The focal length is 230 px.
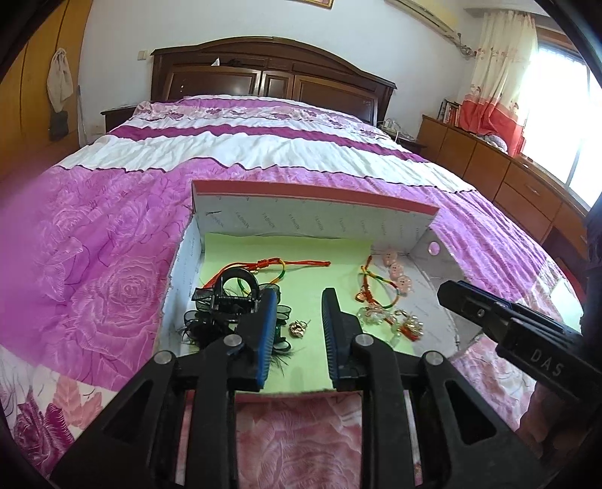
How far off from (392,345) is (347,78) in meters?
1.984

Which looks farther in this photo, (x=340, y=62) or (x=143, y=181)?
(x=340, y=62)

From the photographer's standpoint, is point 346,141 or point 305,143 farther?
point 346,141

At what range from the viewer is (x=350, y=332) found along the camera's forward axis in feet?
0.266

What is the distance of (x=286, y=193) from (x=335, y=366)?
0.544ft

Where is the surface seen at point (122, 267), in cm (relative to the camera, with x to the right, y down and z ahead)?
(-17.7, 2.8, 18.5)

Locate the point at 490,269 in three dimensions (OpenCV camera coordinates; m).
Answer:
(0.354, 0.054, 0.312)

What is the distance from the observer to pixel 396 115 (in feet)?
5.958

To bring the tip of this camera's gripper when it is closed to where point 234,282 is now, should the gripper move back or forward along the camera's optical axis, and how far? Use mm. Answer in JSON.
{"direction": "forward", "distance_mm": 79}

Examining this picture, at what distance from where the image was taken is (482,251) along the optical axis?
36.0 cm

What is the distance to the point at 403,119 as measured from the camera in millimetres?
1849

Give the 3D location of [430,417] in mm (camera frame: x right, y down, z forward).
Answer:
(38, 50, 42)

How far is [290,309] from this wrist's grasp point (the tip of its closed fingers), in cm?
5.9

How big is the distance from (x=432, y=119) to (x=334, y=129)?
4.890 feet

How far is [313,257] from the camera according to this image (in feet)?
0.822

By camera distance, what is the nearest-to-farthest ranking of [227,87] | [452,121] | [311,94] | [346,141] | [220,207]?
1. [220,207]
2. [346,141]
3. [227,87]
4. [311,94]
5. [452,121]

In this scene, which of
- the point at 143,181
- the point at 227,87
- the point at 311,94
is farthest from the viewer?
the point at 311,94

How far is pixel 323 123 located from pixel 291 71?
808mm

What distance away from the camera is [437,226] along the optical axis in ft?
1.266

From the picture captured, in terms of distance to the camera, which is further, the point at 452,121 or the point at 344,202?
the point at 452,121

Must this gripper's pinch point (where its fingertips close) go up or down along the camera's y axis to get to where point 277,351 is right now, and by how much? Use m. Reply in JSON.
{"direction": "down", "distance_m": 0.050}

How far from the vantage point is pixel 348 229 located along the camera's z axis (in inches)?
9.81

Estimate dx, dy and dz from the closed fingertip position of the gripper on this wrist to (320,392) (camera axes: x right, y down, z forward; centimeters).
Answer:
(1.3, 4.7, -2.5)

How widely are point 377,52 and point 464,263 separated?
203.7cm

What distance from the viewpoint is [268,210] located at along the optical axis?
218 mm

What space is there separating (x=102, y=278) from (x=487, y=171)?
6.540 feet

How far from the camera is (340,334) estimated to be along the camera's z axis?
0.080m
